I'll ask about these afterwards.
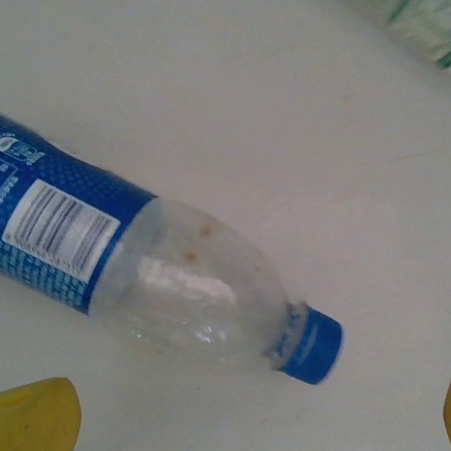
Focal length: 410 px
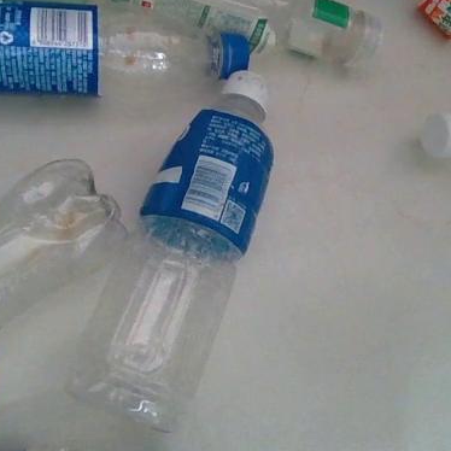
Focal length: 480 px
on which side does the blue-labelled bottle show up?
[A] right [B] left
B
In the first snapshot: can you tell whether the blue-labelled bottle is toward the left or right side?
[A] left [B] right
A
